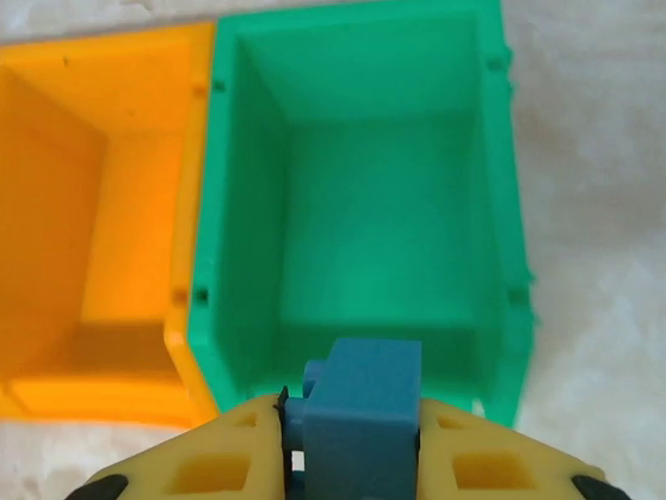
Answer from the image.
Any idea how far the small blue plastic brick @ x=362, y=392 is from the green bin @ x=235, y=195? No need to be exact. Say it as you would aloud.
thirteen centimetres
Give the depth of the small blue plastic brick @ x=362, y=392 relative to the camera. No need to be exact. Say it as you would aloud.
eight centimetres
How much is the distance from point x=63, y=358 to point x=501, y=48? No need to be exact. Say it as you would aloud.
twenty-seven centimetres
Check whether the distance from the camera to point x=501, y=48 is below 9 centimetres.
no
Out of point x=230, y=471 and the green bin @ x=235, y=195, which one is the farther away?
the green bin @ x=235, y=195
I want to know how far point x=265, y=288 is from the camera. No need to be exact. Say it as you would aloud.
twenty-three centimetres
